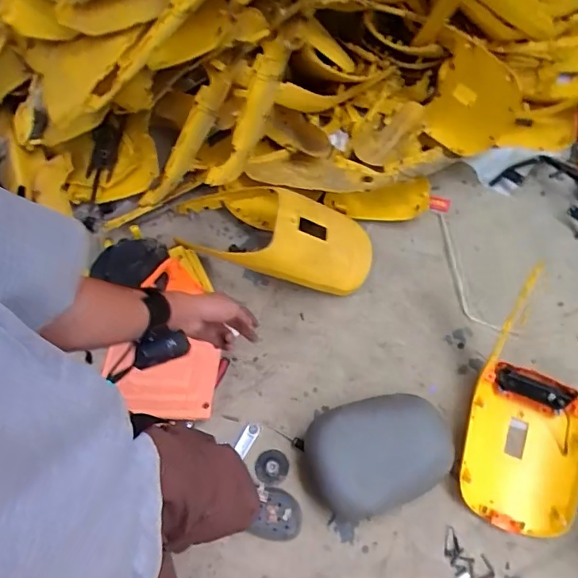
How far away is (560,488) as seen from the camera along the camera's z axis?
120.2 cm

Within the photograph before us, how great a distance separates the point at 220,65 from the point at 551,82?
103.7 cm

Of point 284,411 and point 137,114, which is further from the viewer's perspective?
point 137,114

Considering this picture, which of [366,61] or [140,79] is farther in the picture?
[366,61]

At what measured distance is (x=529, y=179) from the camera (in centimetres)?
152.9

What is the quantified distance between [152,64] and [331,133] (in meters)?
0.55

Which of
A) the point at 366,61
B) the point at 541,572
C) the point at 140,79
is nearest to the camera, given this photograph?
the point at 541,572

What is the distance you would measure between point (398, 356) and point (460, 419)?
228 mm

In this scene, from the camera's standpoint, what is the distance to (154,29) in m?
1.19

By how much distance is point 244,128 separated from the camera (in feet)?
4.60

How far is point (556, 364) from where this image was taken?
1.40 m

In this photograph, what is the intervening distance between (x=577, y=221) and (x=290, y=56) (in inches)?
39.06

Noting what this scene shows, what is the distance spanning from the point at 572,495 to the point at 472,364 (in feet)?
1.27

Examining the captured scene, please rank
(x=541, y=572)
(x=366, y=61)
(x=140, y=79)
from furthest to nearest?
(x=366, y=61) → (x=140, y=79) → (x=541, y=572)

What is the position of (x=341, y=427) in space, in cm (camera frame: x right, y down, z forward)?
(13.6, 35.7, 126.2)

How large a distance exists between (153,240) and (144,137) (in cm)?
31.7

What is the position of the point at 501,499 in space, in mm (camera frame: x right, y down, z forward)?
(524, 518, 1208)

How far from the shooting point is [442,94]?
58.91 inches

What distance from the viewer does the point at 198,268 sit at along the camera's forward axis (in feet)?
4.67

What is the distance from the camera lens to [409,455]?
4.030ft

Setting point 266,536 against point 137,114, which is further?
point 137,114

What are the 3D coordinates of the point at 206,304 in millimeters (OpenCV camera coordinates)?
(-114, 21, 678)

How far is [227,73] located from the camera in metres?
1.33
